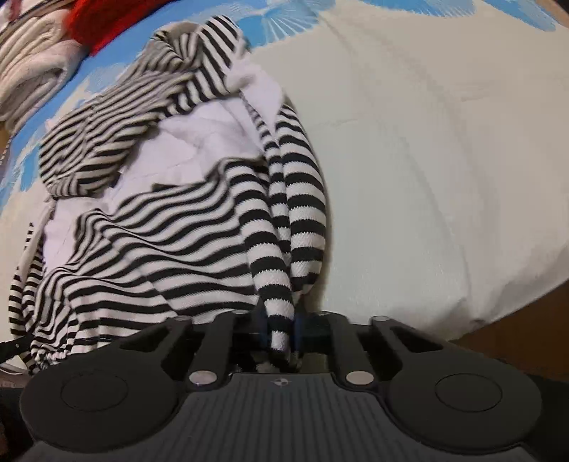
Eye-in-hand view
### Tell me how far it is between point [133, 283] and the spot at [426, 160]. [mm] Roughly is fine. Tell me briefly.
It's about 271 millimeters.

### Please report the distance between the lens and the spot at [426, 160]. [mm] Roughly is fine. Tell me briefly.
The spot at [426, 160] sits about 191 millimeters away.

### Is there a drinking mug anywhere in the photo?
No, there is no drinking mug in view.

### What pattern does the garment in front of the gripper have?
It has black and white stripes.

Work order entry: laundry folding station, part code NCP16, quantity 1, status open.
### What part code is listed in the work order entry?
NCP16

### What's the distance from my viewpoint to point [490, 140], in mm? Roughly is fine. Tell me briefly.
182 millimeters or so.

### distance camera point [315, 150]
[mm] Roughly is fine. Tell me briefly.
I'd say 223 millimeters.

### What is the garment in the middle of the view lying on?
It is lying on a pale cloth with some blue patterned areas.

